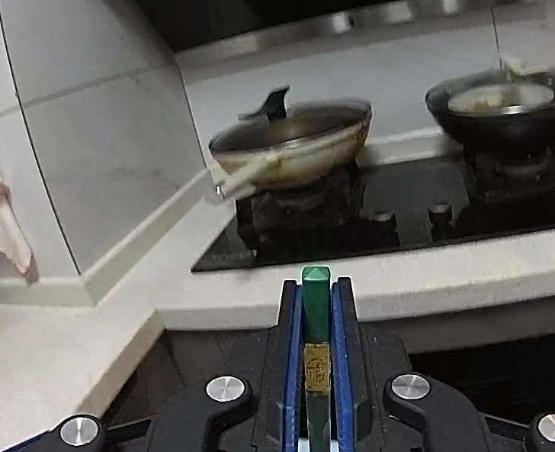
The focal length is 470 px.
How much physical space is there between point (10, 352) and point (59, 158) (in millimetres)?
339

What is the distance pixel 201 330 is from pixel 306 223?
0.279 m

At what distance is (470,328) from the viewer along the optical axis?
0.618 metres

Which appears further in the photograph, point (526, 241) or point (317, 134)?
point (317, 134)

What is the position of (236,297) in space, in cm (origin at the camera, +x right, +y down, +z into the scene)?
(-6.1, 10.7, 70.2)

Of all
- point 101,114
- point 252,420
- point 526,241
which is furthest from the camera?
point 101,114

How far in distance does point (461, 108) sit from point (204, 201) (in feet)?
2.218

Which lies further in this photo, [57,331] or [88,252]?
[88,252]

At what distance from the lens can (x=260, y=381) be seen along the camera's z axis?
0.084 meters

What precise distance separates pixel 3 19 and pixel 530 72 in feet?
2.979

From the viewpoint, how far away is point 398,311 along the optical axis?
0.618 m

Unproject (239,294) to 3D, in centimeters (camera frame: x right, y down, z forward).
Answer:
(-5.8, 10.4, 71.1)

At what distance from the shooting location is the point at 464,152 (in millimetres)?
922

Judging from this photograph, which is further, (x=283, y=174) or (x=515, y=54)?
(x=515, y=54)

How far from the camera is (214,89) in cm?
117.9

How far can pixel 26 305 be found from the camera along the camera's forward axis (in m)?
0.830

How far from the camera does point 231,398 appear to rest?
0.076m

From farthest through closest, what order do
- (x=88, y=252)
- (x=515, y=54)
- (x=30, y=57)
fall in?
(x=515, y=54) > (x=88, y=252) > (x=30, y=57)

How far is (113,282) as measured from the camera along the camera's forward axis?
0.830m

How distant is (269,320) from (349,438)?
2.026 feet

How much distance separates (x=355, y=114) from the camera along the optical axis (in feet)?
2.759

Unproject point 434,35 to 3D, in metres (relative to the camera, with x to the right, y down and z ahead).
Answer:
(0.358, -0.436, 0.983)

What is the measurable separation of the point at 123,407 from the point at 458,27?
1.014 meters
